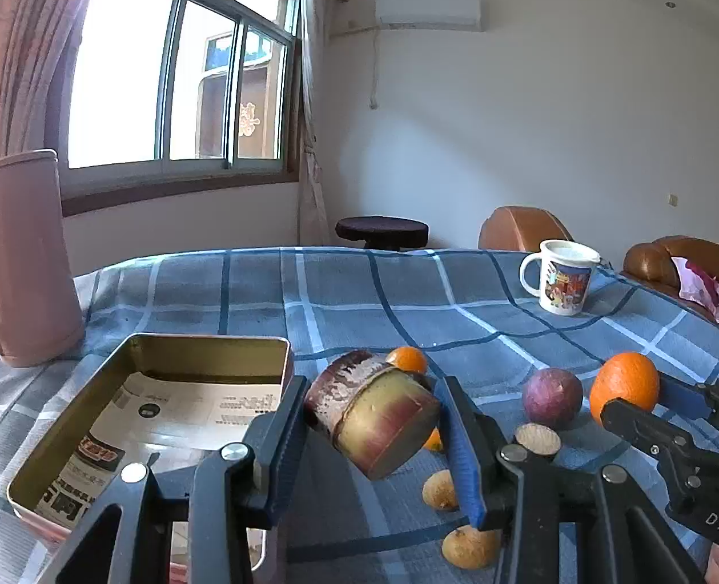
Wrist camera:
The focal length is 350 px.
From the lens, the spot at pixel [200, 195] is about 5.0ft away.
In camera coordinates, the spot at pixel [332, 137] has a depth of 8.5ft.
Of the spot at pixel [426, 129] and the spot at pixel [111, 410], the one with the larger depth is the spot at pixel [426, 129].
The camera sees the spot at pixel [316, 53] at a depth of 6.7ft.
The camera is separated from the spot at pixel [416, 93] by 7.6ft.
The range from the camera to the spot at pixel [336, 79] is 7.9ft.
The 3D distance between the spot at pixel [111, 410] and the spot at pixel [200, 195] comes to 5.0ft.
